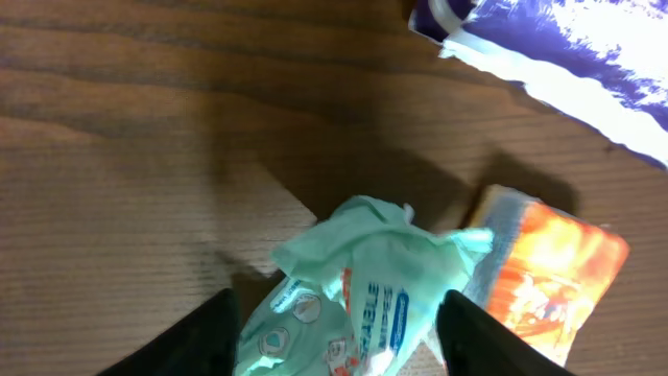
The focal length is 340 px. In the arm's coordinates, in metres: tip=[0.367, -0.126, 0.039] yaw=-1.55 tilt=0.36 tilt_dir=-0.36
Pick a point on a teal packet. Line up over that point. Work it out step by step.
Teal packet: at (374, 266)
Going straight down, the gripper lands at: (330, 295)
Offset right in the picture: about 0.013 m
Offset up in the picture: about 0.009 m
Picture right, in the arm's axes = (cos(yaw), sin(yaw)) = (cos(-1.55), sin(-1.55)) = (0.021, -1.000)
Picture up, in the arm's axes = (-sin(yaw), cos(yaw)) = (1.000, 0.021)
Move = offset right * picture right + offset up * picture up = 0.013 * (0.021, -1.000) + 0.009 * (1.000, 0.021) = (0.009, -0.013) m
New position = tip + move = (0.367, -0.126) + (0.009, -0.013) = (0.376, -0.139) m
Distance to move = sqrt(0.009^2 + (-0.013)^2) = 0.016 m
Lined up before moving (within 0.02 m)? 0.016 < 0.02, so yes
